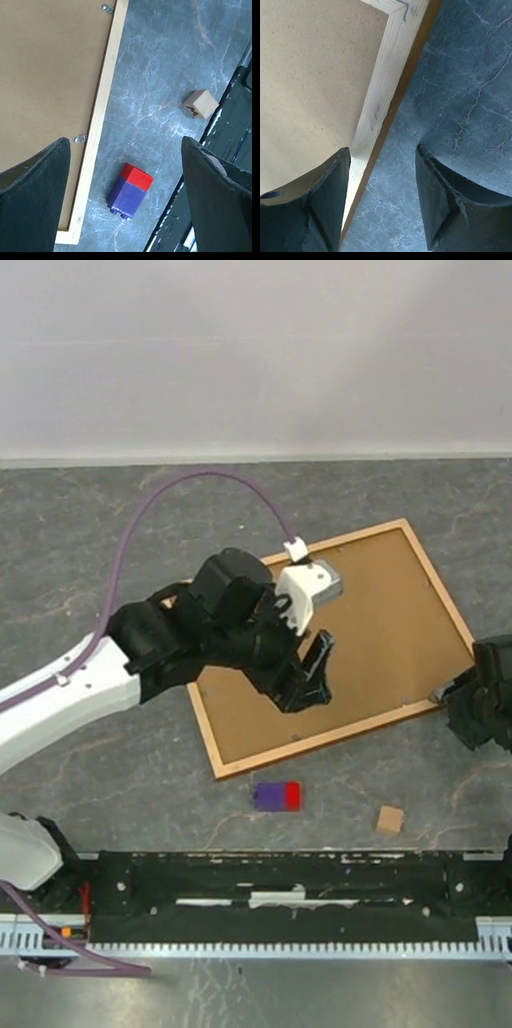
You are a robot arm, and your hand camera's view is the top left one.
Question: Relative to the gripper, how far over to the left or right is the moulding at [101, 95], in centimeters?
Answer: Left 3.1 cm

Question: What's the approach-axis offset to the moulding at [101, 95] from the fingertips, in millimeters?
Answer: 143 mm

